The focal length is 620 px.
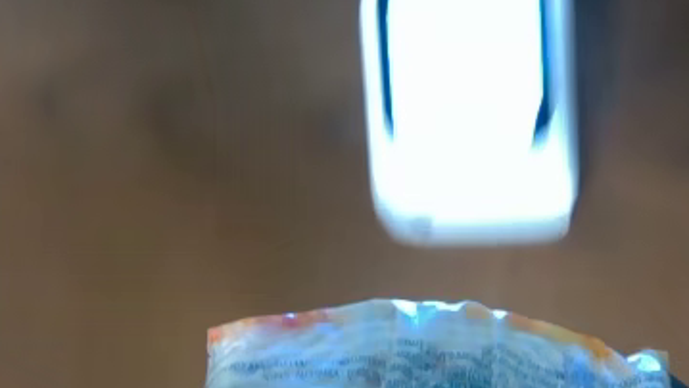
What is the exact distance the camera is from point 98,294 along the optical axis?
1.270 feet

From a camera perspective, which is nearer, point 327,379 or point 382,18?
point 327,379

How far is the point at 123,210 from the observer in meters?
0.40

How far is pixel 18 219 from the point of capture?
0.42 meters

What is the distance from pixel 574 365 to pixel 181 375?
1.044 feet

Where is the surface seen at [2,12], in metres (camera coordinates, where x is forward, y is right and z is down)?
(0.465, -0.233, -0.125)

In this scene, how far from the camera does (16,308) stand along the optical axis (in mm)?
404

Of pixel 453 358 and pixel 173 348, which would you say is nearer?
pixel 453 358

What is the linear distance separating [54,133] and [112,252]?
9.4 centimetres

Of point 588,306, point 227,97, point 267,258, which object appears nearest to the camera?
point 588,306

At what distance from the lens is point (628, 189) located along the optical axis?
0.30 meters

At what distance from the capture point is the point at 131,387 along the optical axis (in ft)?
1.20

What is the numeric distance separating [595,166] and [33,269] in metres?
0.34

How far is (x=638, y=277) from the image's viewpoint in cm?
29.0

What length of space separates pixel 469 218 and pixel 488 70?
0.07 metres

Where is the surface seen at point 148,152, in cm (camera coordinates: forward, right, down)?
(39.9, -11.7, -2.5)

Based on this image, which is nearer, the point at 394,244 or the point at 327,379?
the point at 327,379

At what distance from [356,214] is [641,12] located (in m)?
0.19

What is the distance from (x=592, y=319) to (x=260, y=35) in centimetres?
25.5

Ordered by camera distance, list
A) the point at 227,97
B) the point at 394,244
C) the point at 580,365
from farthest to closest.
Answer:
the point at 227,97, the point at 394,244, the point at 580,365

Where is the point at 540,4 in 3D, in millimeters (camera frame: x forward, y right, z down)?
(249, 81, -78)

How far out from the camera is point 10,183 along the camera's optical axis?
0.43m

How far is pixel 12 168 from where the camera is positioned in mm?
430
